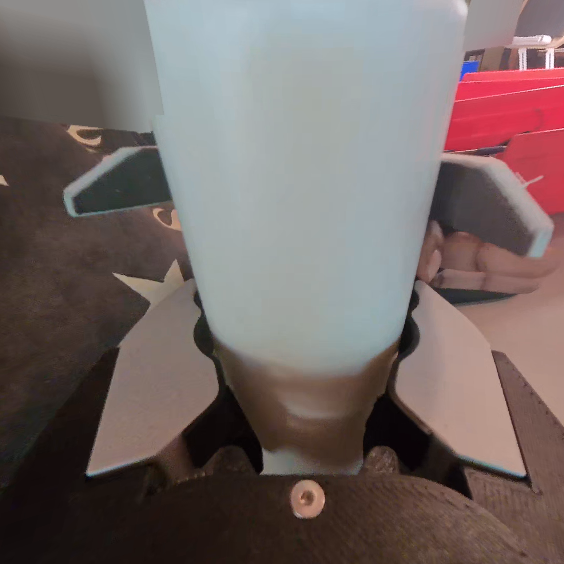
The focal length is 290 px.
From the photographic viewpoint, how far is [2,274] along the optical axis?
13.6 centimetres

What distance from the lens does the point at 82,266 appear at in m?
0.16

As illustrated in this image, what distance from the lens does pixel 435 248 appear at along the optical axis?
0.348ft

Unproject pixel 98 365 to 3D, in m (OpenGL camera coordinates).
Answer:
(-0.050, -0.023, -0.084)

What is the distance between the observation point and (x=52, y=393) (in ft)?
0.41

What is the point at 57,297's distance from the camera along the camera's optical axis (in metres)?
0.15

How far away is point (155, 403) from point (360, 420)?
6.7 centimetres

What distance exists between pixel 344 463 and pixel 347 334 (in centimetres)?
6.1

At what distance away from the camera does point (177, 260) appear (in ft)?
0.62

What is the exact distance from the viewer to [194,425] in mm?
66

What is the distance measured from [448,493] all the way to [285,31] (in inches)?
3.14

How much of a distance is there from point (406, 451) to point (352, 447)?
42mm

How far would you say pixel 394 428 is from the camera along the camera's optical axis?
0.07m

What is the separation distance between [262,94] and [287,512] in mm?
70

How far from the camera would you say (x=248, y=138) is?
0.06 meters

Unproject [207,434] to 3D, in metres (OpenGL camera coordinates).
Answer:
(-0.017, -0.036, -0.069)

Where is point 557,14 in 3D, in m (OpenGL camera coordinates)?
(0.770, 0.740, -0.789)

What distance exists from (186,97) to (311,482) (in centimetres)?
7.3
